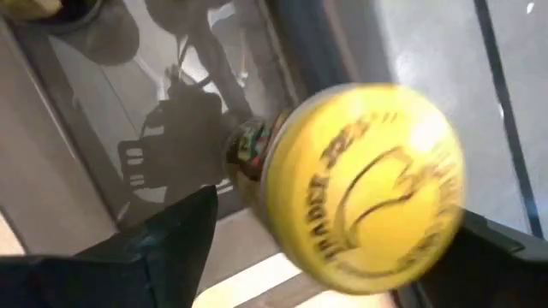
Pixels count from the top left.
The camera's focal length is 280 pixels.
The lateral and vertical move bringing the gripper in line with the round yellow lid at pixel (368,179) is 11 millimeters to the right and 29 millimeters up.
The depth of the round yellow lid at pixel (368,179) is 62 millimeters.
